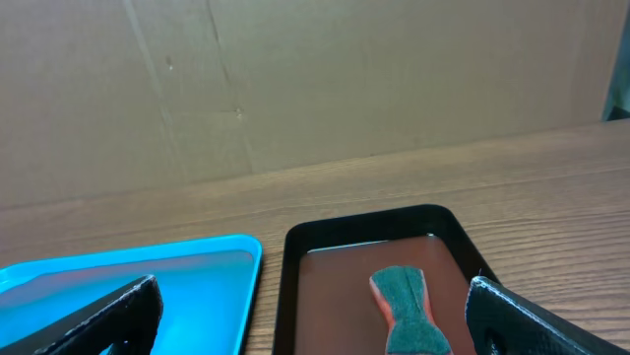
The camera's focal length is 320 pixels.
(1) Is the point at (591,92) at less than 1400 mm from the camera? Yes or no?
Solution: yes
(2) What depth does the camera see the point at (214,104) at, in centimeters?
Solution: 60.3
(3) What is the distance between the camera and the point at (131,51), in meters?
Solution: 0.569
